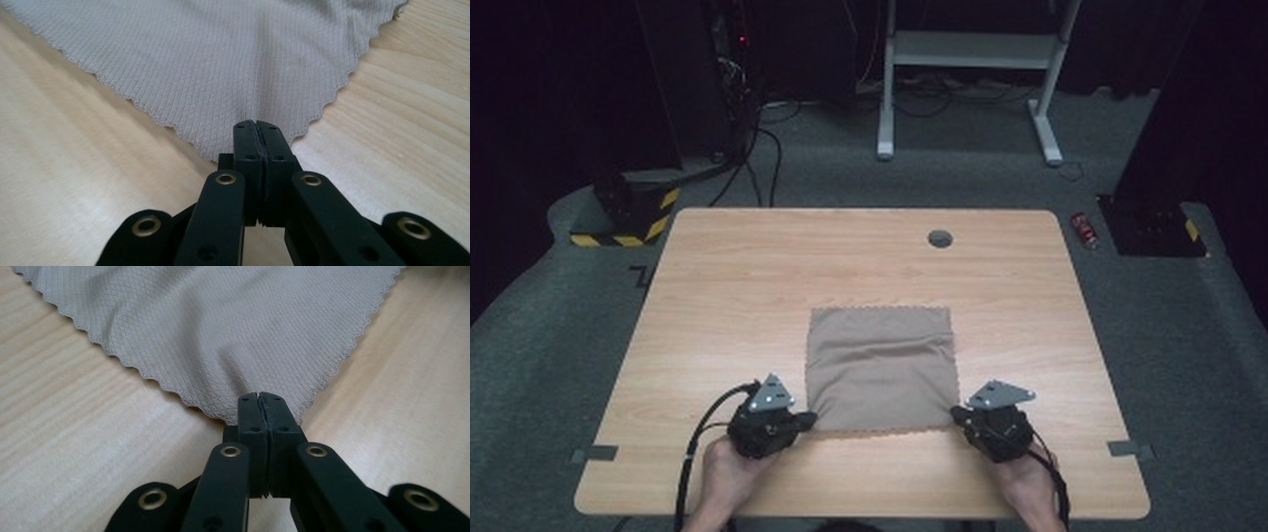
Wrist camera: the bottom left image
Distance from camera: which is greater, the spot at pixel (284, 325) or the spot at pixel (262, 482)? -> the spot at pixel (284, 325)
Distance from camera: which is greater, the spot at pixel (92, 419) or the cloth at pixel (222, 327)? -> the cloth at pixel (222, 327)
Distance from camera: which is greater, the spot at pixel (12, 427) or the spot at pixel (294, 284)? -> the spot at pixel (294, 284)
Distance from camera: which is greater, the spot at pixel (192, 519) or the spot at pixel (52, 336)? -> the spot at pixel (52, 336)
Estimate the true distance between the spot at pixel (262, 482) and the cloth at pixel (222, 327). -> 4.2 inches
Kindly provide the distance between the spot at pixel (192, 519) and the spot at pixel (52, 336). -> 5.7 inches
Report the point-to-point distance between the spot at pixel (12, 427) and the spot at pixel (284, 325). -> 6.3 inches
